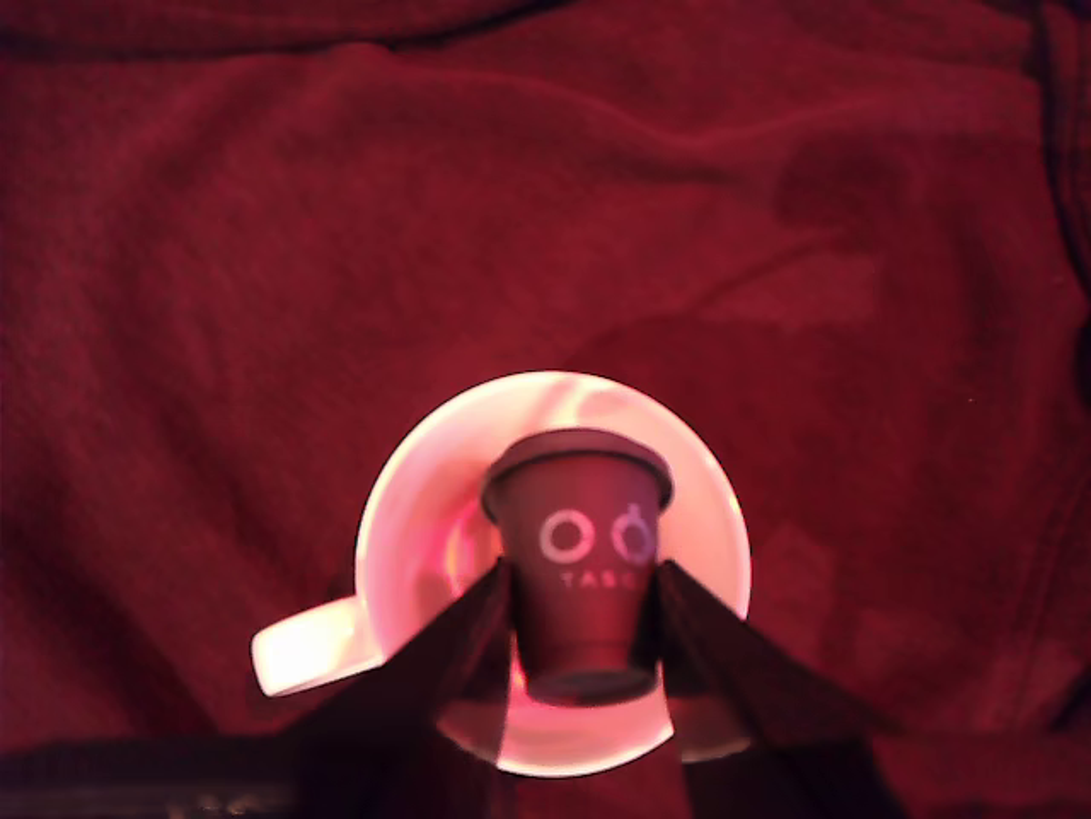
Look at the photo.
### Looking at this photo, what's the depth of the white handle (centimetres)? Spell it out.
Sixteen centimetres.

### Before the grasp: does the white handle fit within a 3.8 centimetres grip aperture?
Yes.

